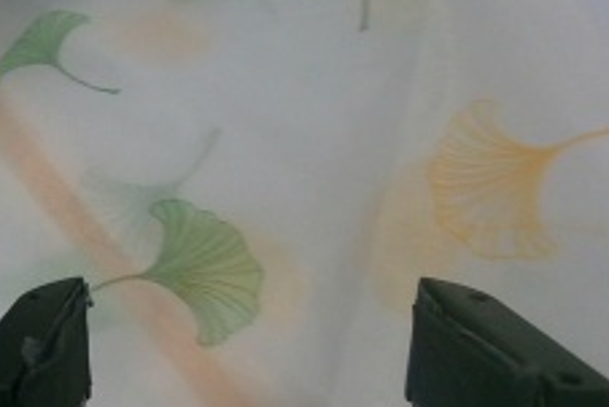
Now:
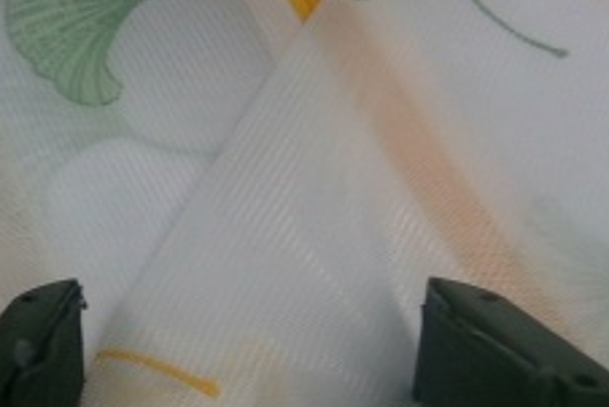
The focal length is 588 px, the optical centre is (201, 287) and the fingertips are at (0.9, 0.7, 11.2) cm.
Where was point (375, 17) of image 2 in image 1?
[5, 95]
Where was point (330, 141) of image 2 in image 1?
out of view
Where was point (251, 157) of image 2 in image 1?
out of view
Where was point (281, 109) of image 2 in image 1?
out of view
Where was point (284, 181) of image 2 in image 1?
out of view
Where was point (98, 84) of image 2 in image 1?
out of view
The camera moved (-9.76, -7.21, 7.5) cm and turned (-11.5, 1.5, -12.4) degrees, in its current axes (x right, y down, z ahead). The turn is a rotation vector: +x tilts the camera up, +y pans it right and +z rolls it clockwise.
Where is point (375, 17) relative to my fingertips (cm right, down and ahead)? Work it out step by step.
Match in image 1: (5, 95)
Lens distortion: small
Without the rotation = (5, 95) rotated by (11.5, -1.5, 12.4) degrees = (32, -94)
Disparity in x = 32 - 375 = -343 px
Pixels from centre = 32 - 201 = -169 px
Depth = (focal length * move right - pixels from centre * move ahead) / disparity = (588 * (-9.76) - (-169) * 7.5) / (-343) = (-5738.88 - (-1267.5)) / (-343) = -4471.38 / (-343) = 13.0 cm
Right of the camera = (x - centre x) * depth / focal length = (375 - 201) * 13.0 / 588 = 3.8 cm
Down from the camera = (y - centre y) * depth / focal length = (17 - 287) * 13.0 / 588 = -6.0 cm
Offset = (right, down, depth) - fingertips = (3.8, -6.0, 13.0) - (0.9, 0.7, 11.2) = (2.9, -6.7, 1.8) cm
Is that point where the fingertips would close? no
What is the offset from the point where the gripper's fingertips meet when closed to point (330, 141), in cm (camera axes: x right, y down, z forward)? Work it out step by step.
Match in image 1: out of view, so can't triangulate
Estimated depth ≈ 12.1 cm
Right of the camera = (x - centre x) * depth / focal length = (330 - 201) * 12.1 / 588 = 2.7 cm
Down from the camera = (y - centre y) * depth / focal length = (141 - 287) * 12.1 / 588 = -3.0 cm
Offset = (right, down, depth) - fingertips = (2.7, -3.0, 12.1) - (0.9, 0.7, 11.2) = (1.8, -3.7, 0.9) cm
Is that point where the fingertips would close? no
